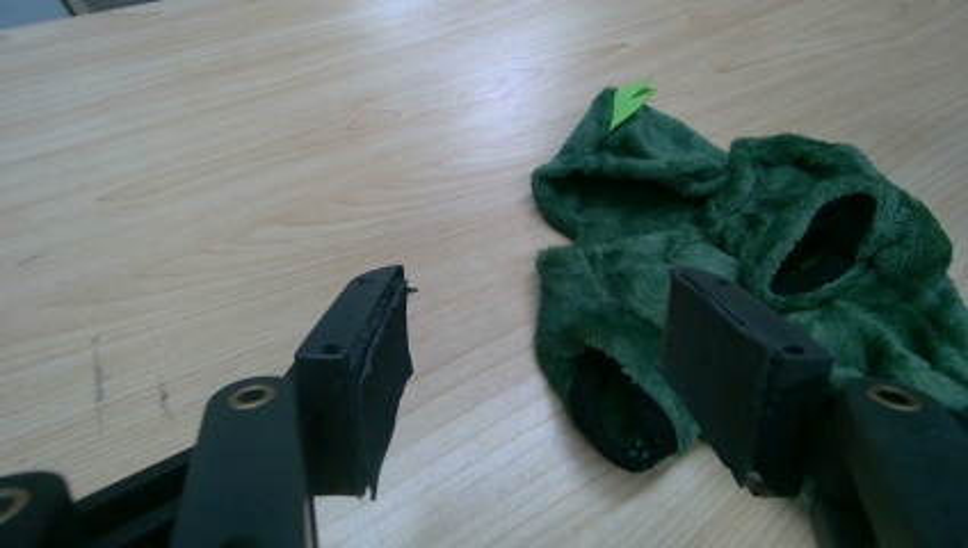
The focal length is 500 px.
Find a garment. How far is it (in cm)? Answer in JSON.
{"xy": [731, 250], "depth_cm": 22.2}
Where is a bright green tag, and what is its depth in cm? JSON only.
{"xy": [628, 101], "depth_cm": 24.4}
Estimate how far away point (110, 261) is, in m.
0.22
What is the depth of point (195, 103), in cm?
28.4
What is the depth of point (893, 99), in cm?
32.0
